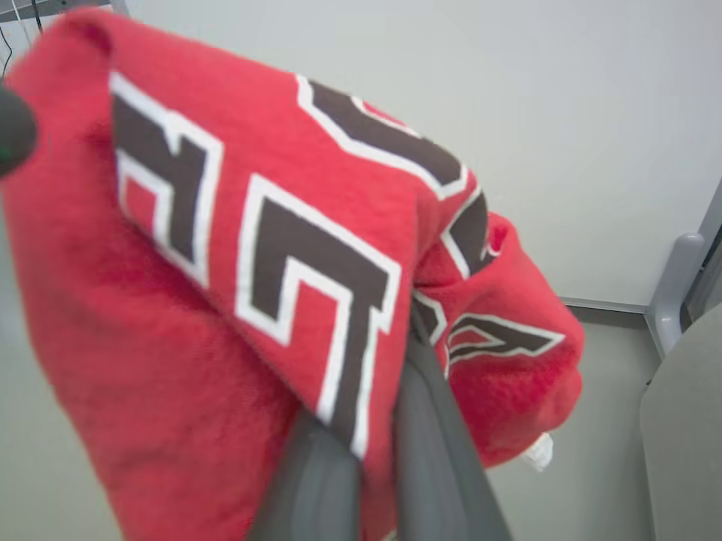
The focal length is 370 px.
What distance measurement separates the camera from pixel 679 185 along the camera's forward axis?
0.502 m

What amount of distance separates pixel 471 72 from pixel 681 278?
49.5cm

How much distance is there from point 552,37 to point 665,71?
0.150 metres

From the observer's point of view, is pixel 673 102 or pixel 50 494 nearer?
pixel 673 102

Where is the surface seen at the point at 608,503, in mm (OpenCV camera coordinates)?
(340, 322, 472)

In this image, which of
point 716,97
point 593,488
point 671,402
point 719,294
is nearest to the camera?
point 671,402

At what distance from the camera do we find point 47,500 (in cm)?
59.5

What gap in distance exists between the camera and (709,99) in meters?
0.429

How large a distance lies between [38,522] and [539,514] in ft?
2.477

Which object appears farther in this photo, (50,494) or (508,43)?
(50,494)

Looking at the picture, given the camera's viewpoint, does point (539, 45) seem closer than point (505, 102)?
Yes

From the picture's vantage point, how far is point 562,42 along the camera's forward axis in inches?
17.83

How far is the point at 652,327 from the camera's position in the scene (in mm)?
622

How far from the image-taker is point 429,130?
0.580 meters

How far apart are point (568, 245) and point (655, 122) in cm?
22.4

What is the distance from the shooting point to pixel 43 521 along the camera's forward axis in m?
0.567

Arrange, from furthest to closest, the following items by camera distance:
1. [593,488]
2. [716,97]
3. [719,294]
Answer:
[719,294] > [593,488] > [716,97]

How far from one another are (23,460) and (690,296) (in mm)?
1229

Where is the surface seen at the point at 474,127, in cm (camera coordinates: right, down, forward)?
(17.6, -22.3, 55.6)

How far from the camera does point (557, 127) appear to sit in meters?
0.515

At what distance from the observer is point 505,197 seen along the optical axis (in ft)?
1.993

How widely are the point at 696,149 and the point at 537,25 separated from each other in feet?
0.932

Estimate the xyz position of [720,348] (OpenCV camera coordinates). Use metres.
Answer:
(0.340, 0.074, 0.316)
